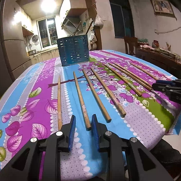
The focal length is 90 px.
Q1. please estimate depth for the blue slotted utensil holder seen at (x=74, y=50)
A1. 37.2 centimetres

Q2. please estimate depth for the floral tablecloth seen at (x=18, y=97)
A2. 20.6 centimetres

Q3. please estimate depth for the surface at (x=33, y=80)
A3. 30.3 centimetres

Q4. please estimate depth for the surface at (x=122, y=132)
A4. 10.8 centimetres

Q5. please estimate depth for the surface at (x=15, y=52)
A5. 62.9 centimetres

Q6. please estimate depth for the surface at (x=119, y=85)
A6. 21.2 centimetres

